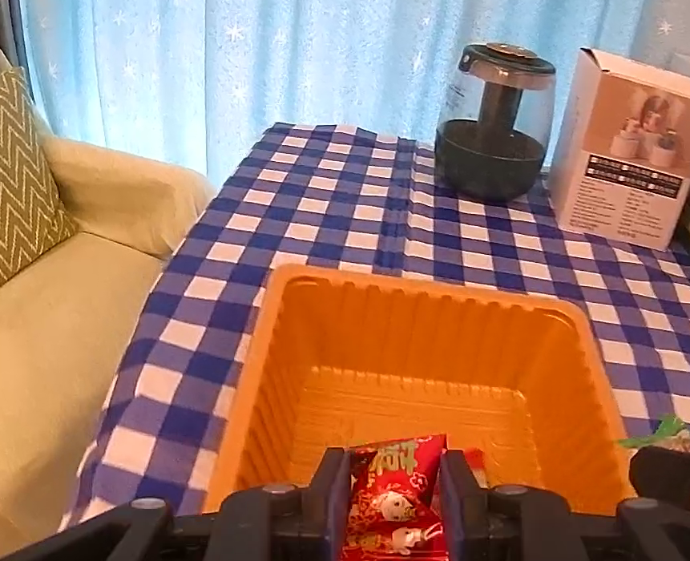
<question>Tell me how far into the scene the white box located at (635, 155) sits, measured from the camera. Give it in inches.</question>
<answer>~22.2 in</answer>
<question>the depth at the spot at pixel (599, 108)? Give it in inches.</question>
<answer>~21.6 in</answer>
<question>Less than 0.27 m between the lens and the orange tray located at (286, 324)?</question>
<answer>no</answer>
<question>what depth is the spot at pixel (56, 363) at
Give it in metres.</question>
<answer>~0.848 m</answer>
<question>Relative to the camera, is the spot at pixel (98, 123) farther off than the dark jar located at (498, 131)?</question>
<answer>yes</answer>
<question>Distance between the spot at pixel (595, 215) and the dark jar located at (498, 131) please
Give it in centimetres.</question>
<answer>~14.0 cm</answer>
